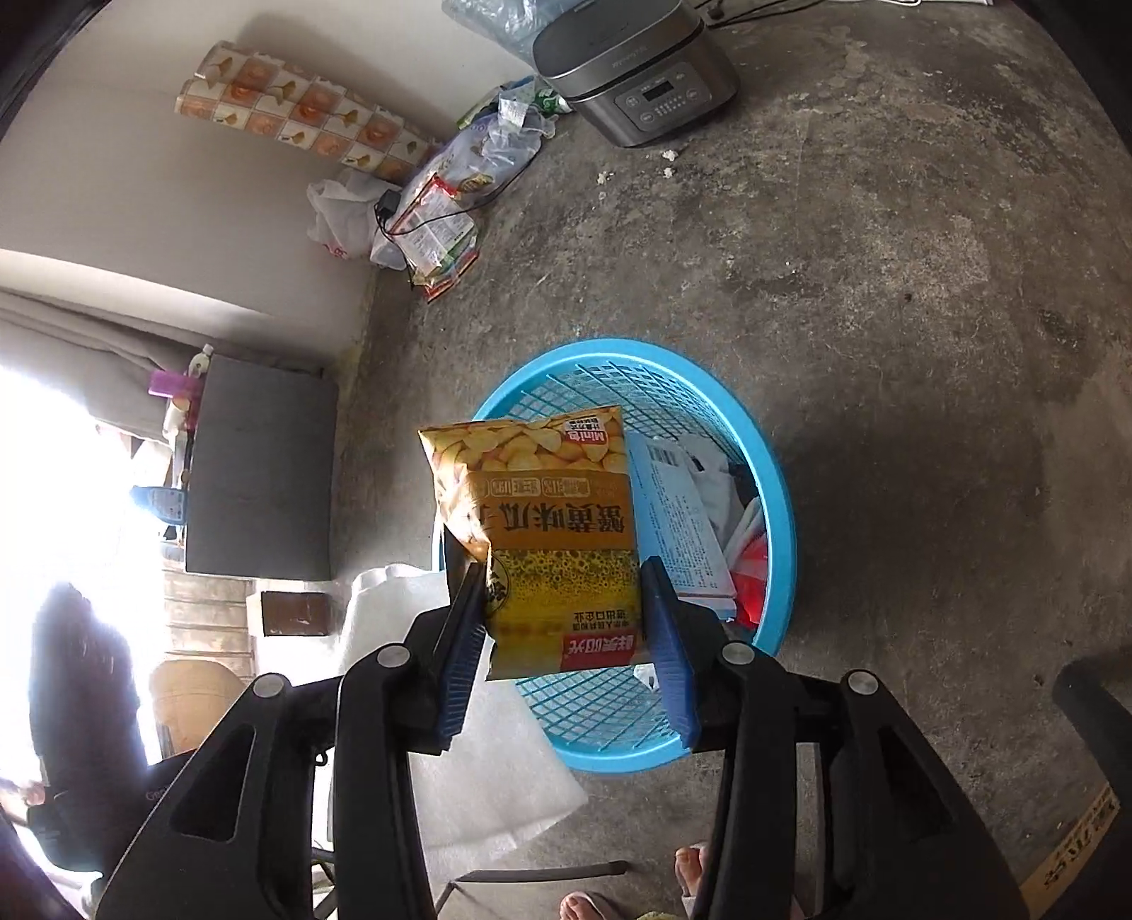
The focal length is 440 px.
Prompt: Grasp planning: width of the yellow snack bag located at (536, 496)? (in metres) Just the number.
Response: 0.046

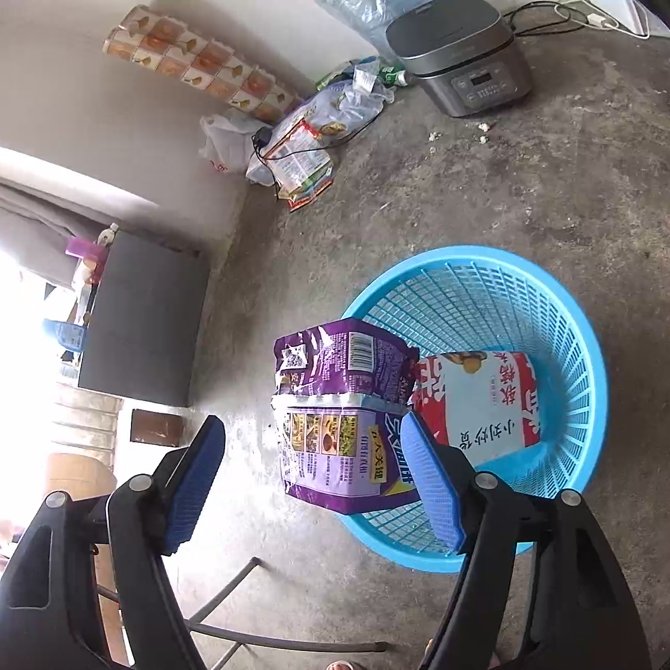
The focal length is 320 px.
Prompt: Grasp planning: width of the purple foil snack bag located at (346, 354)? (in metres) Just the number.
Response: 0.066

